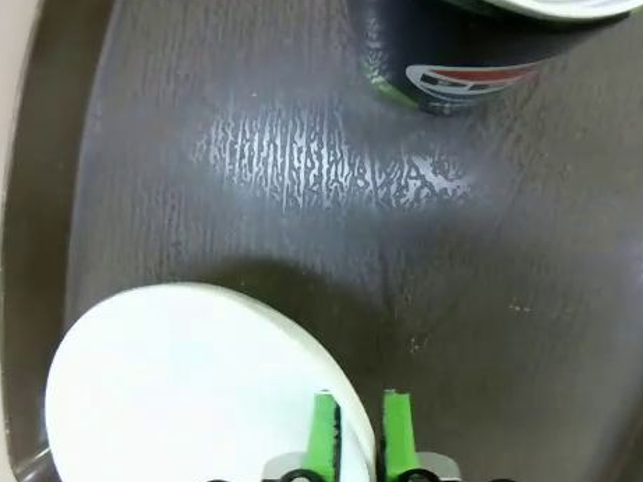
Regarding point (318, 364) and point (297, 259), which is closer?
point (318, 364)

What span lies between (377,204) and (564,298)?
2.99 inches

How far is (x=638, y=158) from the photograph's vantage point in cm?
15.5

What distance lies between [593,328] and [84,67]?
0.216 metres

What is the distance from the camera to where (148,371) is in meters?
0.151

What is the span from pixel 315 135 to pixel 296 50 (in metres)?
0.031

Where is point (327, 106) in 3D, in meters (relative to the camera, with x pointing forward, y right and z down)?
(0.168, 0.002, -0.046)

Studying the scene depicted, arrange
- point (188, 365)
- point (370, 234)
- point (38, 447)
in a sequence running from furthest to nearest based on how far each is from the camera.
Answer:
point (38, 447) > point (370, 234) > point (188, 365)

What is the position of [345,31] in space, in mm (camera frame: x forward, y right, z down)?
(163, 7, -72)

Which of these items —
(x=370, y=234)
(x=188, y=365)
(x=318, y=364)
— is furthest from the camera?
(x=370, y=234)

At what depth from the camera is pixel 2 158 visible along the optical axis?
0.191 metres

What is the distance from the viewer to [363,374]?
182mm

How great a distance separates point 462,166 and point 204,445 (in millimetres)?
128

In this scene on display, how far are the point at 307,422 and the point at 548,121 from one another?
128mm

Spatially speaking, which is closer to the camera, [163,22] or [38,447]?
[163,22]

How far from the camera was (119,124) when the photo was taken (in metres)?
0.179

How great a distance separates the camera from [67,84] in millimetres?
170

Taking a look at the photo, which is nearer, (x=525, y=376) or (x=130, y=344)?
(x=130, y=344)

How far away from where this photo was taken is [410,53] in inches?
3.38

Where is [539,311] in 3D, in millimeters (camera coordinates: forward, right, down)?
(169, 78, 24)

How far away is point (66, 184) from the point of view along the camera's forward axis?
0.182 m

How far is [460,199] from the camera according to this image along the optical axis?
167 mm

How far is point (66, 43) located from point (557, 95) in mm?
177
